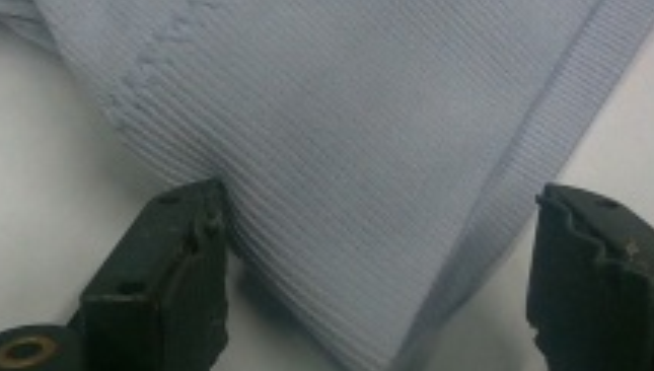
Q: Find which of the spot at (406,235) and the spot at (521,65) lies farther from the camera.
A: spot at (521,65)
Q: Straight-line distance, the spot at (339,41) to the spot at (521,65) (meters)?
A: 0.045
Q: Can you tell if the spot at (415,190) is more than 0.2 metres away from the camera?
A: no
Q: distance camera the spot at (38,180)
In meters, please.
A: 0.119
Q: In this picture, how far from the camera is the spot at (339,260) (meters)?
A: 0.089
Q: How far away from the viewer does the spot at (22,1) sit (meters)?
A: 0.114
